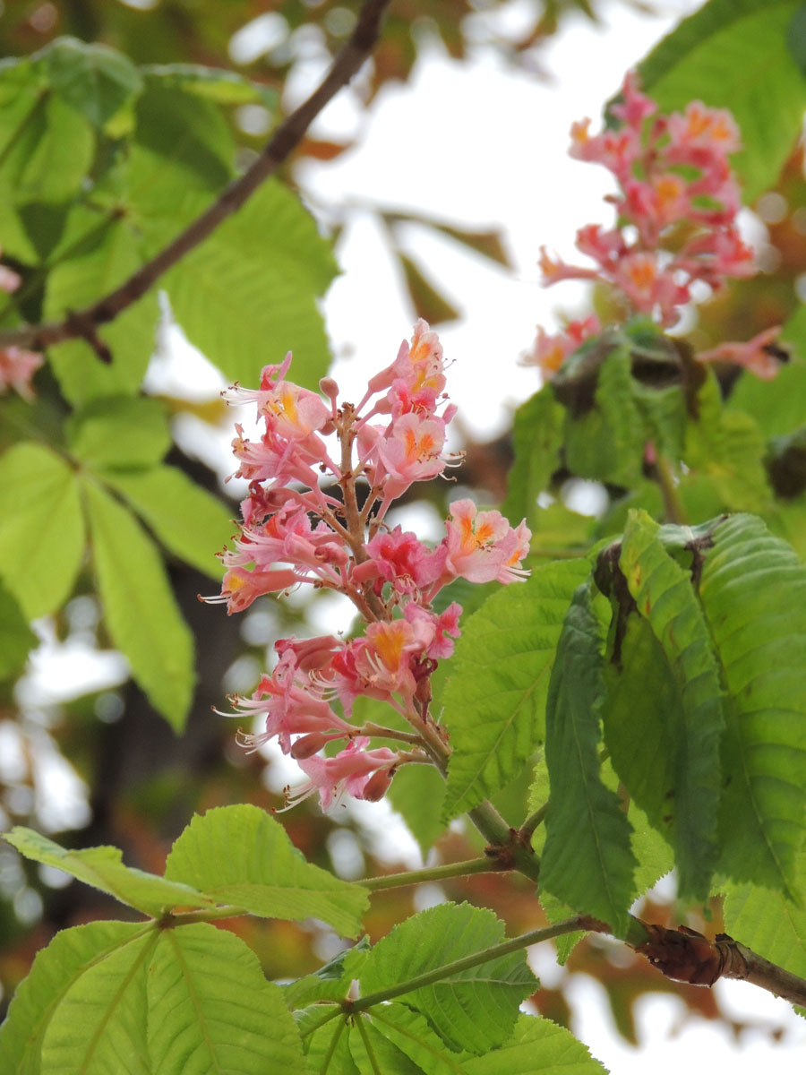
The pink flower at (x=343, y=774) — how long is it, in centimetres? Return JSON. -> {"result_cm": 4}
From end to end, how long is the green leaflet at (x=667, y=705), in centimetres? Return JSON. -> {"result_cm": 11}
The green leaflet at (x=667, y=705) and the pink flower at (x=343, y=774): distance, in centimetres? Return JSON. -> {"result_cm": 12}
